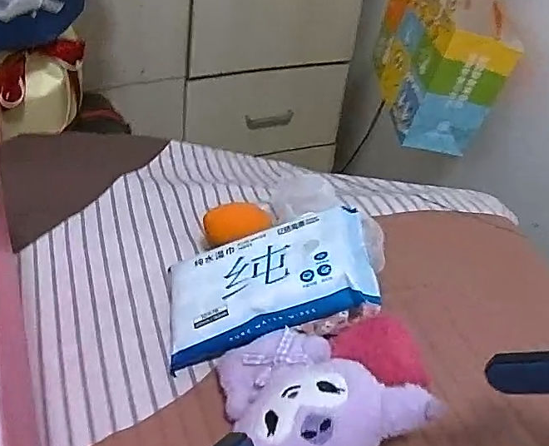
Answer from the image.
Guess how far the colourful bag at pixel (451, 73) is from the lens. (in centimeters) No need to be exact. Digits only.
78

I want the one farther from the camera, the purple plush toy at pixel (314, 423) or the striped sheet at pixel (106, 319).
striped sheet

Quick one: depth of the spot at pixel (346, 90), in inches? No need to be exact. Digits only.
52

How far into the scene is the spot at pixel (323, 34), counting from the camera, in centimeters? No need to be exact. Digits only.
116

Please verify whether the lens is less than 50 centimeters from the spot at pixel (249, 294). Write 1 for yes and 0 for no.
1

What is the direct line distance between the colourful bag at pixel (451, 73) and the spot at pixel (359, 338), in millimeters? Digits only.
560

